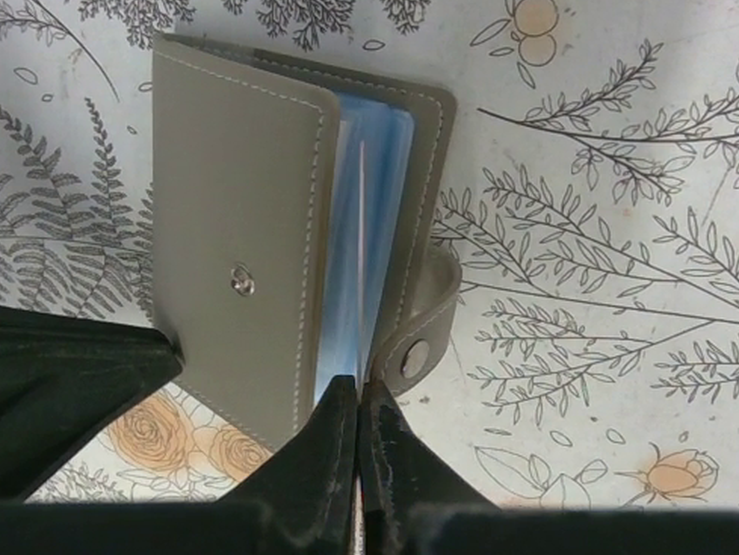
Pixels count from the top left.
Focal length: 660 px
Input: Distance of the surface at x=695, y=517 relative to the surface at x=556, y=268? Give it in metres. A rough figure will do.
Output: 0.15
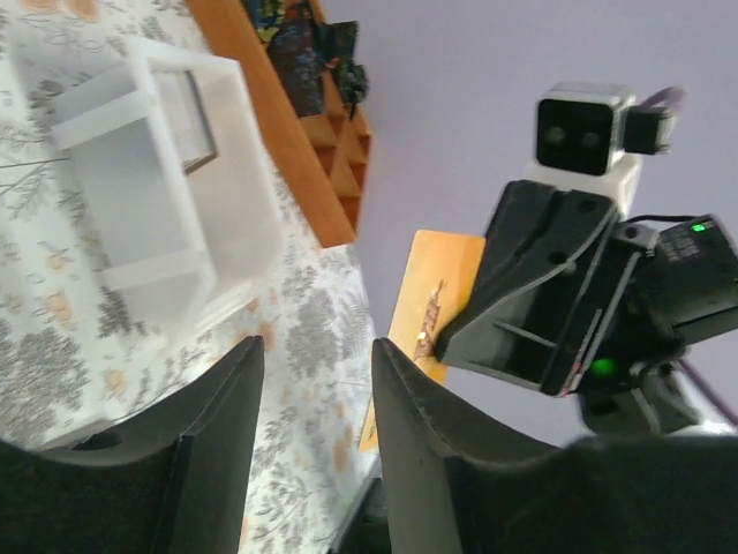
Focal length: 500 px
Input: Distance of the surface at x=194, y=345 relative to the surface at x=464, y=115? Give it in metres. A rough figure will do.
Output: 0.57
